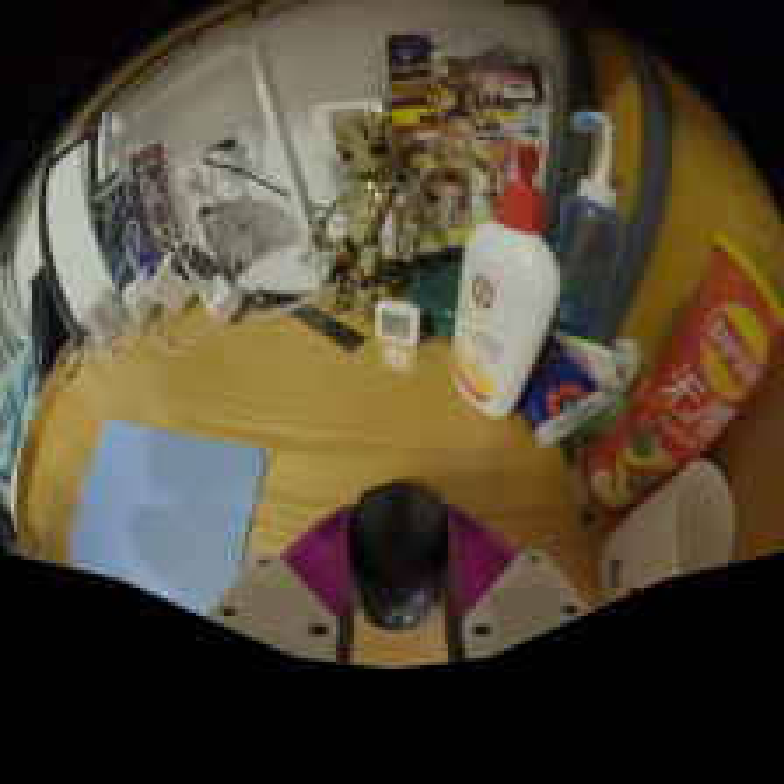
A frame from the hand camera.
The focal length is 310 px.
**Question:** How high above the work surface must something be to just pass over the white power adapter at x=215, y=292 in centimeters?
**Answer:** about 9.9 cm

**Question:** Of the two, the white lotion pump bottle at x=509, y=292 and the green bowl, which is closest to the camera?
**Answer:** the white lotion pump bottle

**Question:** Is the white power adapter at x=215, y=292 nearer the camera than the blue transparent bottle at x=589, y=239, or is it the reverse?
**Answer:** the blue transparent bottle

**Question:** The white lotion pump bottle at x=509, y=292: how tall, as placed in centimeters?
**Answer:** about 18.9 cm

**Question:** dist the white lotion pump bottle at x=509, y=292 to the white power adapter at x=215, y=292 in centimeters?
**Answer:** about 34.3 cm

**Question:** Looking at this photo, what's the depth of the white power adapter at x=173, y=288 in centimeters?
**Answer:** about 34.6 cm

